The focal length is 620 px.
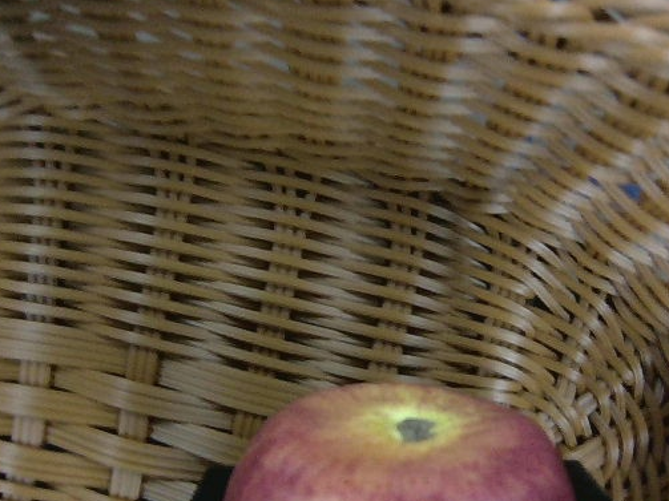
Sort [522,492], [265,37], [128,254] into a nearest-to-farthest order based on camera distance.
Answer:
[522,492] → [265,37] → [128,254]

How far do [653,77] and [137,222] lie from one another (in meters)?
0.13

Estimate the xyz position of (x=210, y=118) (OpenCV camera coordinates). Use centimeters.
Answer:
(-3.4, -3.6, 17.1)

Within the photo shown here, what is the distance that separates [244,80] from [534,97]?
70mm

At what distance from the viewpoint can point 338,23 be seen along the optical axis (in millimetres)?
136

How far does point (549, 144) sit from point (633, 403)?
0.08 meters

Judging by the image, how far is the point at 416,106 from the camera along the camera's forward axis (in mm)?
153

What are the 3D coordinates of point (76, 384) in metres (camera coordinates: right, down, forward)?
(-0.074, 0.039, 0.178)

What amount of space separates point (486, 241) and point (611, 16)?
0.07m

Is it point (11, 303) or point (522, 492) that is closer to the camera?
point (522, 492)

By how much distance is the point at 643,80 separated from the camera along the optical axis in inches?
5.01

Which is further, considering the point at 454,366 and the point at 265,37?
the point at 454,366

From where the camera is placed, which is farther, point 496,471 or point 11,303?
point 11,303

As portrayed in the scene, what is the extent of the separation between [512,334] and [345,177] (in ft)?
0.22

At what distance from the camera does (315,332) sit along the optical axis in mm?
176

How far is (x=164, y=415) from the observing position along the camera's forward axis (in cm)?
17.6

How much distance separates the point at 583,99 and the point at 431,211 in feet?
0.18

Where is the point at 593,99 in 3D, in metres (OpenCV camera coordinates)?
(0.056, -0.033, 0.135)

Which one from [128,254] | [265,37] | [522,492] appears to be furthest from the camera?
[128,254]

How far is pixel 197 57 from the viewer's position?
0.15 meters

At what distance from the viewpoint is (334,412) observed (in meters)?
0.14

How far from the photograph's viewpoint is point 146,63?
6.20 inches

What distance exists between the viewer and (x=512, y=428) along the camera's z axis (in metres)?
0.14
